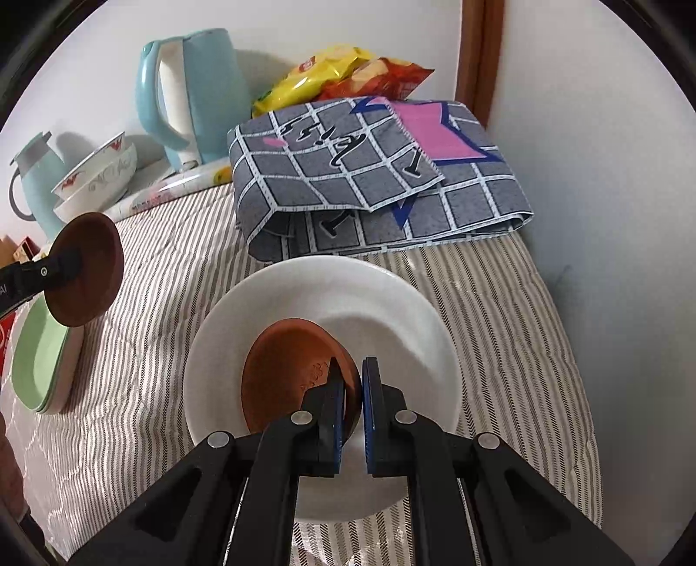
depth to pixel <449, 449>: 6.6 cm.
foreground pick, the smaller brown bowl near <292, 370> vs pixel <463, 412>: The smaller brown bowl near <292, 370>.
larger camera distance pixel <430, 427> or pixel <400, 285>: Pixel <400, 285>.
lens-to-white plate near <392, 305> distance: 13.0 cm.
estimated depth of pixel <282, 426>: 7.4 cm.
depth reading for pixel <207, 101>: 22.6 cm.
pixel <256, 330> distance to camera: 13.5 cm.
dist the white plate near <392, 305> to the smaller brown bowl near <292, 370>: 5.7 cm.
